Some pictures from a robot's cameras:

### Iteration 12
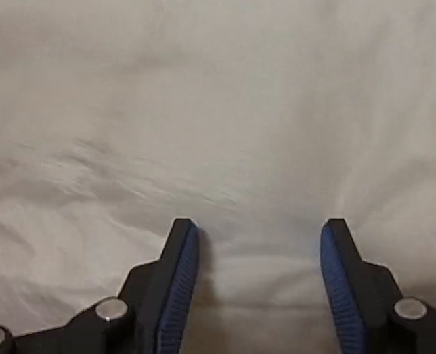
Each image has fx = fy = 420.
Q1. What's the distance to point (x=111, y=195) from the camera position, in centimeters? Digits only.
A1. 14.2

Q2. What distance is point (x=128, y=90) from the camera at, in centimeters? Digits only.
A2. 15.9


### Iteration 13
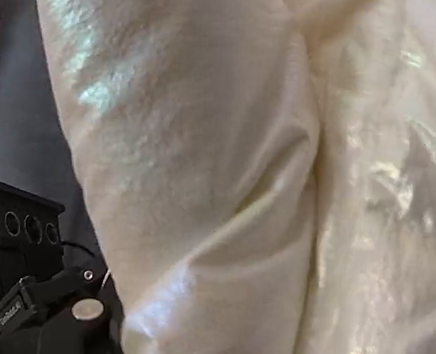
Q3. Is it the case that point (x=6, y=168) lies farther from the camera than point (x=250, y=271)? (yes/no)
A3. yes

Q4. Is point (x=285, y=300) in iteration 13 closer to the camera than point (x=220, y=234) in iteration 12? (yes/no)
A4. yes

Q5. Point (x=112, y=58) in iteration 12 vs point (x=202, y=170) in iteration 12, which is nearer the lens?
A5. point (x=202, y=170) in iteration 12

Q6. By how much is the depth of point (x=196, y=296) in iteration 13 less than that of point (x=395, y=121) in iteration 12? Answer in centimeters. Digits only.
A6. 5.8

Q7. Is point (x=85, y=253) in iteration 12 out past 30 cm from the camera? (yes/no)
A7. no

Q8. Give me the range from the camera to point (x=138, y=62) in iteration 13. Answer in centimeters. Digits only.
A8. 7.7

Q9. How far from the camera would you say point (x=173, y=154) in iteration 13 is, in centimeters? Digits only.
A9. 7.8

